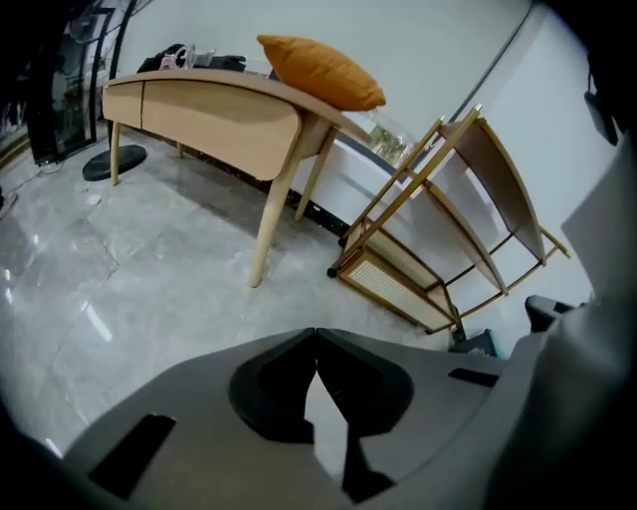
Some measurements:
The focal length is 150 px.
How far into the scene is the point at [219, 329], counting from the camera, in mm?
Around 313 mm
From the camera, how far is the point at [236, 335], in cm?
Around 32.5 cm
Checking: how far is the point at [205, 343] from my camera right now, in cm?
Around 27.7 cm
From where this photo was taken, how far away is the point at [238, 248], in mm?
Around 481 mm
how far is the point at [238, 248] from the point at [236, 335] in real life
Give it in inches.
Around 11.1 in
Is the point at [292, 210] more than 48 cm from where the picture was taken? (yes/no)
Yes
